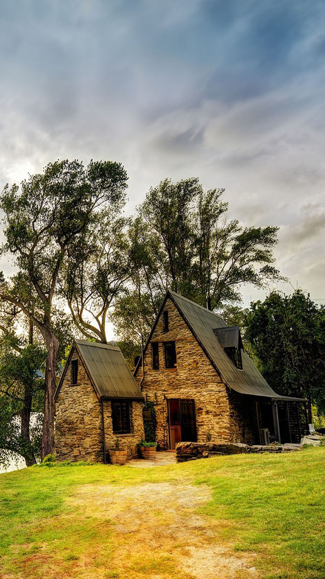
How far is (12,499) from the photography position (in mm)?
9930

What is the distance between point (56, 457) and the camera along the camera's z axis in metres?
19.2

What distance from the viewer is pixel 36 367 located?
27156mm

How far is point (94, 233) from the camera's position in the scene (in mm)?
28359

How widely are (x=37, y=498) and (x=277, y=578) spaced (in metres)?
7.14

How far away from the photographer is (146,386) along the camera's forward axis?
21984 mm

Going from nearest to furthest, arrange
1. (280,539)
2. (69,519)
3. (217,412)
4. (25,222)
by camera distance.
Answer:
(280,539) < (69,519) < (217,412) < (25,222)

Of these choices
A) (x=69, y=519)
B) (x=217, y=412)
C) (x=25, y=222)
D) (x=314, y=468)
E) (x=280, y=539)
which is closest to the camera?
(x=280, y=539)

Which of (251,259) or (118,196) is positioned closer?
(118,196)

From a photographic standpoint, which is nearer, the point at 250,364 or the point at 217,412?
the point at 217,412

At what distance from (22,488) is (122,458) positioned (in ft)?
22.3

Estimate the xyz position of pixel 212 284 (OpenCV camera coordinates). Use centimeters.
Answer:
(411, -43, 3198)

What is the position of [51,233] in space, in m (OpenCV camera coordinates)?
(-7.06, -3.56, 24.67)

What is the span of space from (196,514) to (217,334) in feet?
52.1

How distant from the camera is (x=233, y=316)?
34438mm

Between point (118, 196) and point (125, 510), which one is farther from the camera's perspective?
point (118, 196)

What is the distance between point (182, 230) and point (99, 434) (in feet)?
59.9

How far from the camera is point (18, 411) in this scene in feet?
91.6

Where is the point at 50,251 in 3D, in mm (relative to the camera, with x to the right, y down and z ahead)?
(-7350, -2463, 25359)

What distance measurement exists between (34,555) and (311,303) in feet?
93.6

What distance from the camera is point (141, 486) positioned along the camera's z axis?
1094cm

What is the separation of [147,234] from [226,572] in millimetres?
28162

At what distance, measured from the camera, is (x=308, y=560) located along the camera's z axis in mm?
5109
